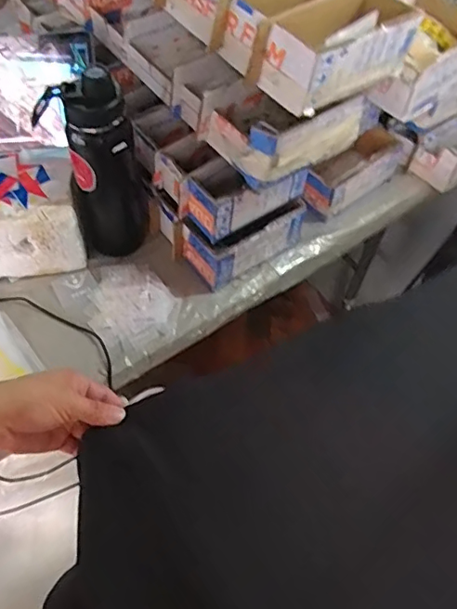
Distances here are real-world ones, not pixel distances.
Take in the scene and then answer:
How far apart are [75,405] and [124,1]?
62.8 cm

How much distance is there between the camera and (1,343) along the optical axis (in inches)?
26.96

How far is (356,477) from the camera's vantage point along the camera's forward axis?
0.49m

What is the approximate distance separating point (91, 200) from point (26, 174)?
0.10 metres

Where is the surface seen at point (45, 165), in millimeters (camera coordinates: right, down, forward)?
(-255, -194, 707)

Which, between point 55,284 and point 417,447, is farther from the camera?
point 55,284

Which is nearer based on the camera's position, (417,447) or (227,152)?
(417,447)

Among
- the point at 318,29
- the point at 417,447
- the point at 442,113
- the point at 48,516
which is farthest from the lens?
the point at 48,516

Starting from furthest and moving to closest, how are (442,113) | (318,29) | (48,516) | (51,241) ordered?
(48,516), (442,113), (51,241), (318,29)

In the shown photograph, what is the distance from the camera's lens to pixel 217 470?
50.7cm

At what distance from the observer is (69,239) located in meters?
0.69

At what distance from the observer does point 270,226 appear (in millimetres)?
712

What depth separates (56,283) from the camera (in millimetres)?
748

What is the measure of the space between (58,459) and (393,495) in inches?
26.50

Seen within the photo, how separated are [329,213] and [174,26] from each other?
0.36 meters

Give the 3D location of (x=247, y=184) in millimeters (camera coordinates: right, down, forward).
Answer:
(23, -143, 619)

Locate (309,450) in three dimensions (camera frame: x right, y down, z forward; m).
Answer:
(0.073, 0.133, 0.502)

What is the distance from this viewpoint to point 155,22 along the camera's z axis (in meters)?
0.70

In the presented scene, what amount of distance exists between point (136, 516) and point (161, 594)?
6.5 cm

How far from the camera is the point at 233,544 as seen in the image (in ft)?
1.60

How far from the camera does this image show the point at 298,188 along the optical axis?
712 millimetres

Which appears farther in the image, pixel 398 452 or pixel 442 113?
pixel 442 113

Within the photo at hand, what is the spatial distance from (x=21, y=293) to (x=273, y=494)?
46.6 centimetres
